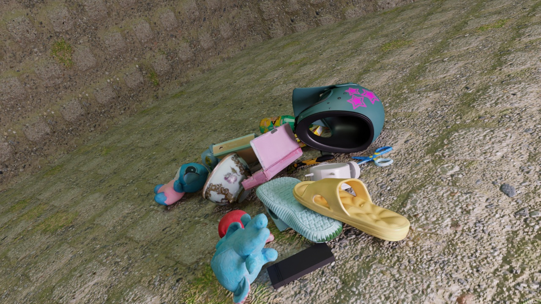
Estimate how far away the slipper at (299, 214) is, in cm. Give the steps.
Edges: (267, 181), (326, 241)
Real size across the view ≈ 19.5 cm
Apparent size = √((326 - 267)² + (241 - 181)²) = 84 px
Focal length ≈ 390 px
Distance = focal length × real size / apparent size = 390 × 19.5 / 84 = 90.5 cm
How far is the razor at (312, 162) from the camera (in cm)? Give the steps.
Edges: (287, 170), (333, 155)
Real size across the view ≈ 14.3 cm
Apparent size = √((333 - 287)² + (170 - 155)²) = 48 px
Distance = focal length × real size / apparent size = 390 × 14.3 / 48 = 116.2 cm
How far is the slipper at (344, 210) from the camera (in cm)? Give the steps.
Edges: (296, 184), (408, 231)
Real size across the view ≈ 25.1 cm
Apparent size = √((408 - 296)² + (231 - 184)²) = 121 px
Distance = focal length × real size / apparent size = 390 × 25.1 / 121 = 80.9 cm
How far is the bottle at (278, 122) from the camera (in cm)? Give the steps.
Edges: (259, 125), (294, 122)
Real size across the view ≈ 12.9 cm
Apparent size = √((294 - 259)² + (125 - 122)²) = 35 px
Distance = focal length × real size / apparent size = 390 × 12.9 / 35 = 143.7 cm
